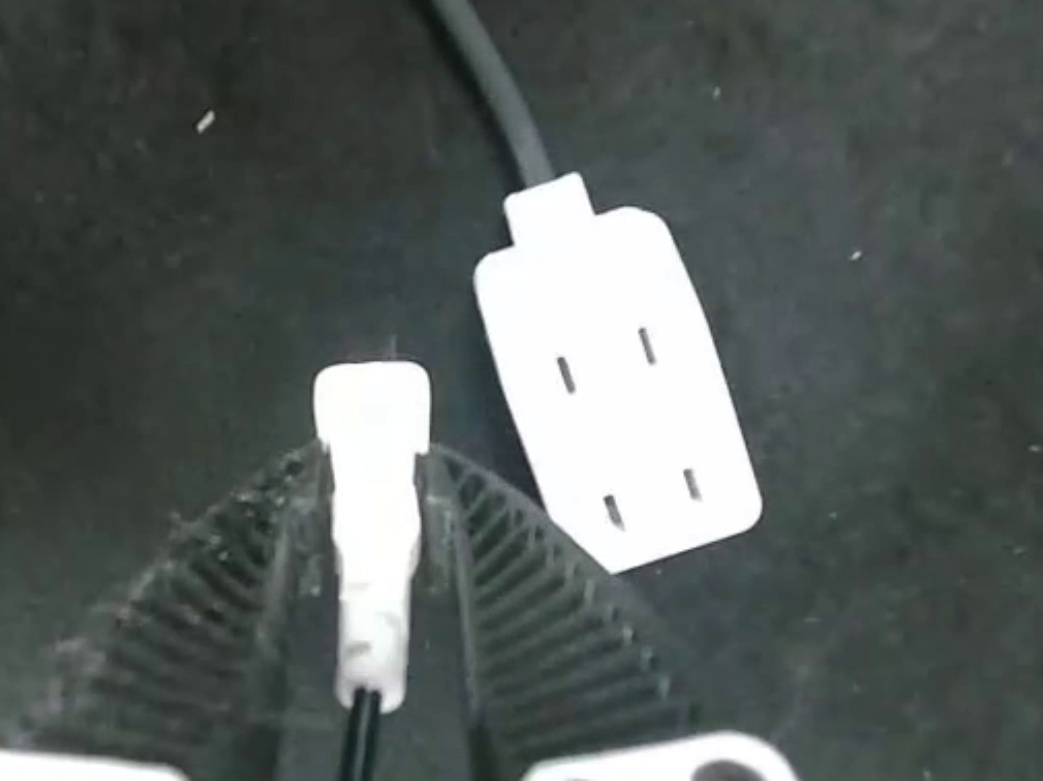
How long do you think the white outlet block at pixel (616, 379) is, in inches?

Approximately 2.3 in.

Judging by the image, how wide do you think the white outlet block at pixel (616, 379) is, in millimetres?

Approximately 30 mm.

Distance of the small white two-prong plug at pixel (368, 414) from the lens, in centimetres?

Approximately 12.8 cm.

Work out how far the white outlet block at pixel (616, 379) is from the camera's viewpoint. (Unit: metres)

Approximately 0.132 m.

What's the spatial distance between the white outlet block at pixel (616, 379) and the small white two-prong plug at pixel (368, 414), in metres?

Approximately 0.035 m.

